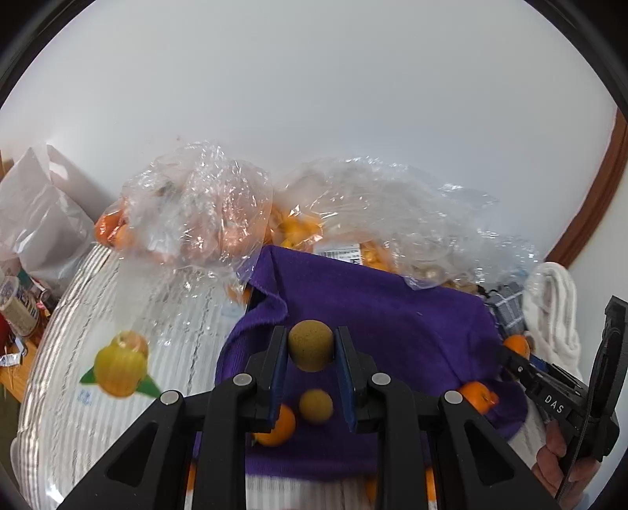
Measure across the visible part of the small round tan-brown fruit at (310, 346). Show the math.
Real size ≈ 2.6 cm
Endpoints: (310, 319), (310, 372)
Size in pixels = 372 - 319 = 53 px
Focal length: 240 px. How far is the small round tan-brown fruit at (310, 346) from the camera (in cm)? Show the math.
Depth = focal length · real size / size in pixels = 240 · 2.6 / 53 = 11.8 cm
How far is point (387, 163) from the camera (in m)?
0.280
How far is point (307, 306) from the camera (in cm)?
25.2
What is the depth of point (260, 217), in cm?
24.7
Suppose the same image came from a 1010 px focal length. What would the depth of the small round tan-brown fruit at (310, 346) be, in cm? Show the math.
Depth = focal length · real size / size in pixels = 1010 · 2.6 / 53 = 49.5 cm
